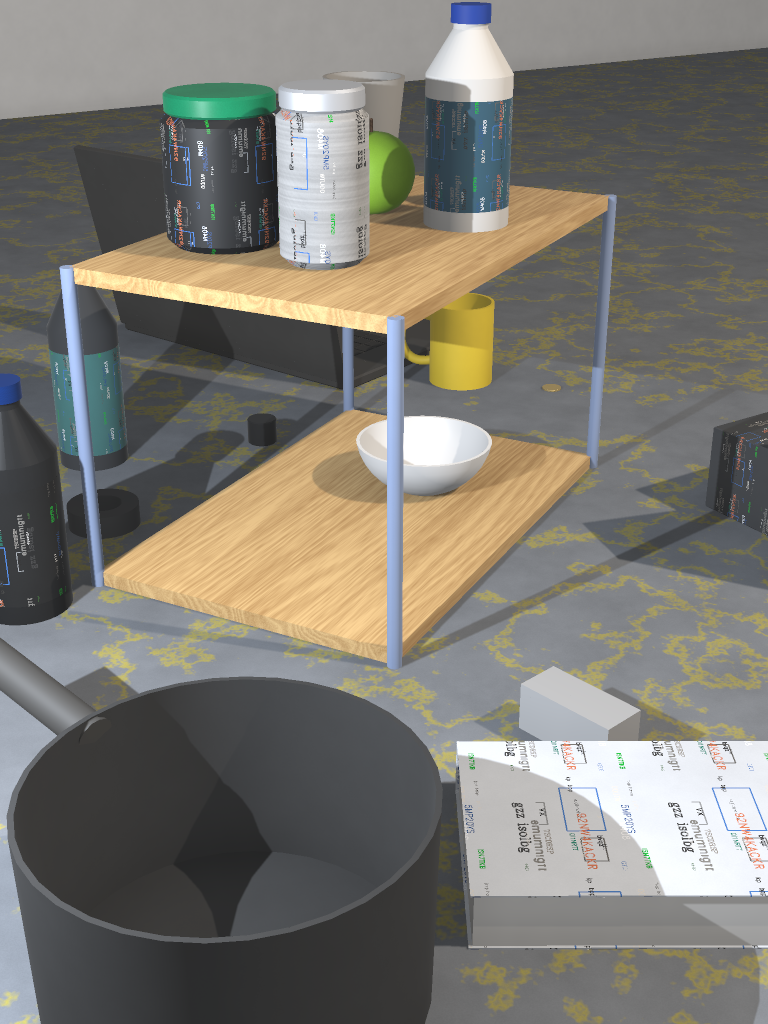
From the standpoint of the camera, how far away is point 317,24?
342.9 cm

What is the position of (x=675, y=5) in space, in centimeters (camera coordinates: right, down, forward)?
(86.7, -150.6, 406.3)

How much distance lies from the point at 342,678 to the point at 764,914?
1.123ft

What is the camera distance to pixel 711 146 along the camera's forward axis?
9.085 ft

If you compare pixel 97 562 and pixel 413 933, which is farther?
pixel 97 562

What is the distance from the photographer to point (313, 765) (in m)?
0.737

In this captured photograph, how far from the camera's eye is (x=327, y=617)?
99.4 centimetres

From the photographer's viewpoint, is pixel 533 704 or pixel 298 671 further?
pixel 298 671

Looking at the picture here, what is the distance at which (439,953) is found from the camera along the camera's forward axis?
70.1 cm

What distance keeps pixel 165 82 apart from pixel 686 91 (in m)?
1.305

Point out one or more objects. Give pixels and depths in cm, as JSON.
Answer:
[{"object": "jar", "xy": [220, 167], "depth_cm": 95.7}, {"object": "bowl", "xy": [428, 449], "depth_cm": 124.4}]

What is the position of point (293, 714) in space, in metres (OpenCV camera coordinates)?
(-0.048, 0.108, 0.728)

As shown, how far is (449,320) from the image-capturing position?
4.704 ft

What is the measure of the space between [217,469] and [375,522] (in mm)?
203

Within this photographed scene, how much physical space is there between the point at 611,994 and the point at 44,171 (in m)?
2.184

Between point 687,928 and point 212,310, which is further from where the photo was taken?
point 212,310

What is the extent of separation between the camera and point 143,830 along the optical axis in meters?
0.738

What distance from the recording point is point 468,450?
4.019 ft
